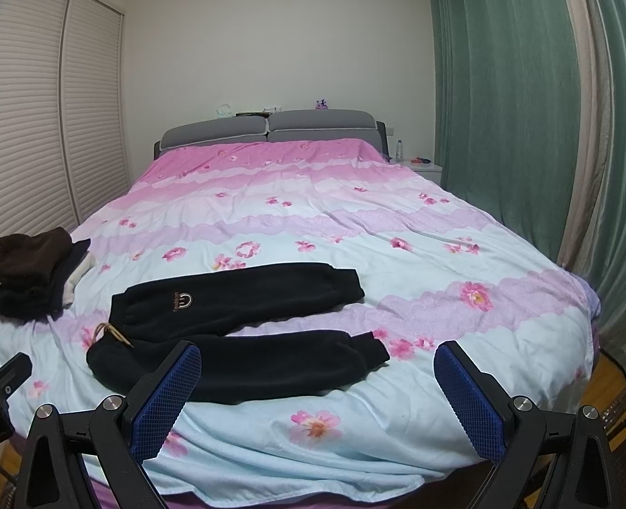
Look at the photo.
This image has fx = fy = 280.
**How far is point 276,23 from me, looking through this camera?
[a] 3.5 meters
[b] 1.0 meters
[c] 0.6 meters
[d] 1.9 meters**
d

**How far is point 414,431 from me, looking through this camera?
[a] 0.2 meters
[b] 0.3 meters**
b

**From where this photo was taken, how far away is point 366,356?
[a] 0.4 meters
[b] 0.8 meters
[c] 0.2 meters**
a

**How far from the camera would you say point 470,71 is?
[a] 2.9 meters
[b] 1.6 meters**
b

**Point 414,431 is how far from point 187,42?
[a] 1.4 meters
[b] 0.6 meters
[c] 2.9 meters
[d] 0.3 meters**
c

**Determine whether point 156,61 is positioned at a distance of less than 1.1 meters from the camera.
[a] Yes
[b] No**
b

